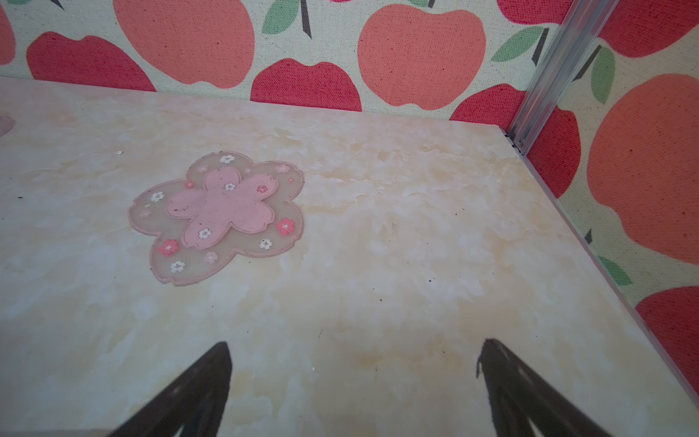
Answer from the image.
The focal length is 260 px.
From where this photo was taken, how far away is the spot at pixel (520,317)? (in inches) 7.8
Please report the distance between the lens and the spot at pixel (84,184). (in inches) 9.8
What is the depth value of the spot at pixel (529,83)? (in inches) 15.5
